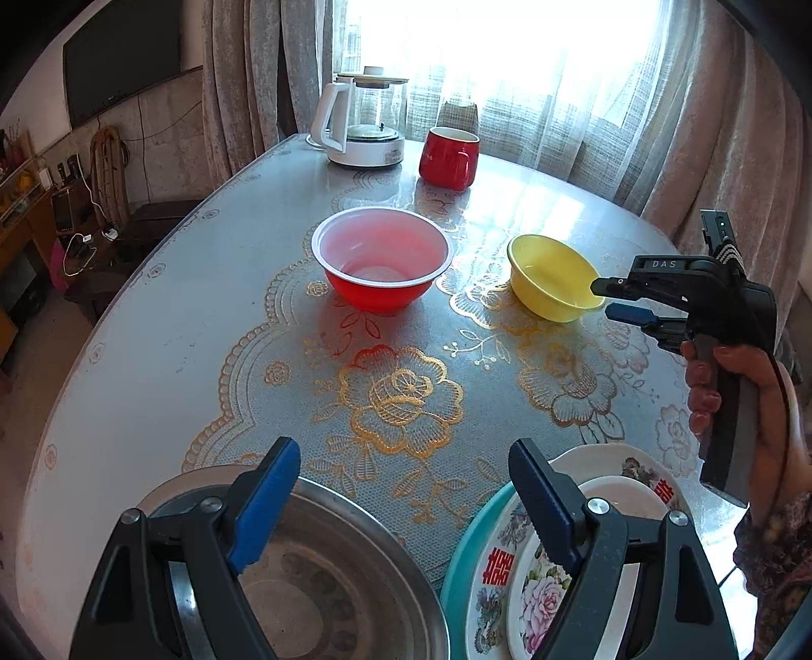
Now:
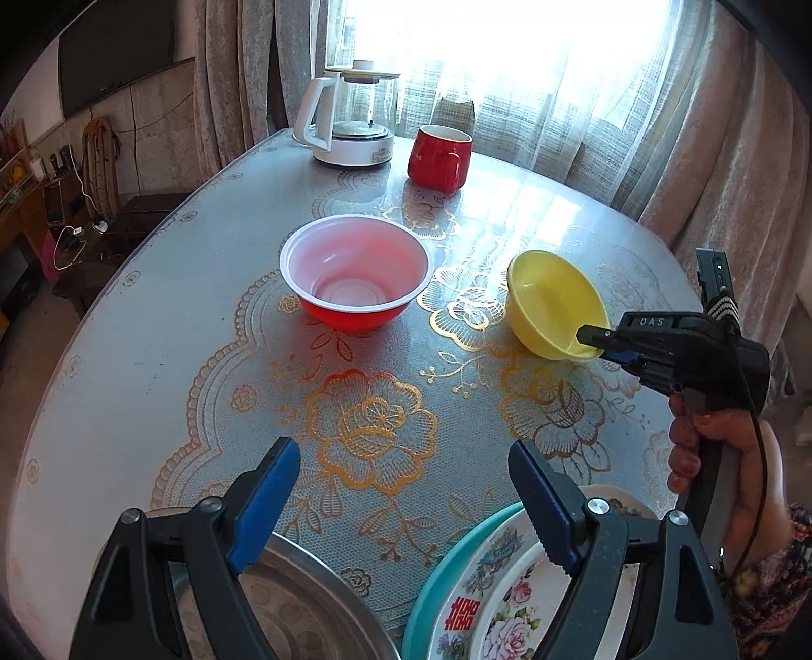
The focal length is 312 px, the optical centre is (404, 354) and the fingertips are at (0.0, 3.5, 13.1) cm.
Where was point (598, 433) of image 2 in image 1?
[611, 405]
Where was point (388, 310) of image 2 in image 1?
[415, 286]
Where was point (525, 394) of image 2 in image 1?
[541, 367]
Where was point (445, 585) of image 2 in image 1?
[479, 542]
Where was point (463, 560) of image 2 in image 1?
[492, 520]
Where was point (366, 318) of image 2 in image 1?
[395, 294]
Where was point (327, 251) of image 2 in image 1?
[353, 239]
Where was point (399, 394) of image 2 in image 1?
[426, 367]
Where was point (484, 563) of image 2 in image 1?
[516, 515]
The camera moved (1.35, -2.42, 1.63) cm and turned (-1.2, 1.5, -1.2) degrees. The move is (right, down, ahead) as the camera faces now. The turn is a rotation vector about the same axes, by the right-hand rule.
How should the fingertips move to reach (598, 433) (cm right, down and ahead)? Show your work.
Same point in image 1: (611, 405)
Lens distortion: too large to triangulate
Depth by eye ≈ 22.9 cm
Right of the camera ≈ 17.0 cm
Down from the camera ≈ 7.0 cm
Offset = (right, down, depth) - fingertips = (17.0, 7.0, 22.9) - (0.0, 3.5, 13.1) = (17.0, 3.5, 9.8) cm
Would closing now pinch that exact spot? no
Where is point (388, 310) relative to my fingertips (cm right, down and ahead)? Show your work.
Same point in image 1: (415, 286)
Lens distortion: small
Corrected for the turn = (415, 286) rotated by (1.2, -1.5, 1.2) degrees = (408, 279)
Shift in y = 279 - 310 = -31 px
Pixels from centre = 279 - 354 = -75 px
Depth = (focal length * move down - pixels from centre * move ahead) / shift = (312 * (-2.42) - (-75) * 1.63) / (-31) = (-755.04 - (-122.25)) / (-31) = -632.79 / (-31) = 20.4 cm
Right of the camera = (x - centre x) * depth / focal length = (388 - 404) * 20.4 / 312 = -1.0 cm
Down from the camera = (y - centre y) * depth / focal length = (310 - 354) * 20.4 / 312 = -2.9 cm
Offset = (right, down, depth) - fingertips = (-1.0, -2.9, 20.4) - (0.0, 3.5, 13.1) = (-1.0, -6.4, 7.3) cm
Would closing now pinch that exact spot? no
